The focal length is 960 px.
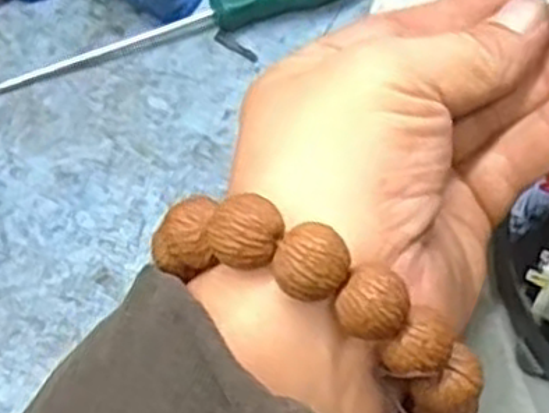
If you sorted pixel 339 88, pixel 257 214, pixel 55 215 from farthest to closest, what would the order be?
1. pixel 55 215
2. pixel 339 88
3. pixel 257 214

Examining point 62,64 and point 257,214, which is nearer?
point 257,214

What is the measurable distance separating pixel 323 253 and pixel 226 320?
0.102 ft

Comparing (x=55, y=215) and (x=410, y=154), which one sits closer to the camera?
(x=410, y=154)

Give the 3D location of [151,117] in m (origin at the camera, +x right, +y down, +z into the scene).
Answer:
(-0.051, -0.036, 0.392)

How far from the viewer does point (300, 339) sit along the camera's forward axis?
23.6 cm

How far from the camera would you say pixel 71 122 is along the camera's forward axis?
39.0cm

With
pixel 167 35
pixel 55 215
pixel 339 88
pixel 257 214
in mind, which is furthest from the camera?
pixel 167 35

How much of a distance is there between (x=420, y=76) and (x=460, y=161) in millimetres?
47

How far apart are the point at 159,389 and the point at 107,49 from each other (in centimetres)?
21.8

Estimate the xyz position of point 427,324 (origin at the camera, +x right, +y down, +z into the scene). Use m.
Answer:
(0.037, 0.029, 0.235)

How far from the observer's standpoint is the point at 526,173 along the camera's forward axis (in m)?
0.298

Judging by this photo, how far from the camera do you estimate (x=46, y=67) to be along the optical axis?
40.1 centimetres

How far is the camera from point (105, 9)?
1.367ft

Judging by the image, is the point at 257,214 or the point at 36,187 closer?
the point at 257,214

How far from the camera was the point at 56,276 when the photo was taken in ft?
1.171

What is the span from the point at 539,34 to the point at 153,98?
0.544 feet

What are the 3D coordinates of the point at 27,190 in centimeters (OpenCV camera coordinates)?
(-9.8, -0.6, 37.5)

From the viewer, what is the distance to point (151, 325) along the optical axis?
23.0 cm

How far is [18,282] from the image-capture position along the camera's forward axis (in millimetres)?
356

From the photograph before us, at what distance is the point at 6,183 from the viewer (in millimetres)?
376

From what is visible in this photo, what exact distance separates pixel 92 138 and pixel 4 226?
5.1 centimetres

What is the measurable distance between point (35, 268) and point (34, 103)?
0.074 meters
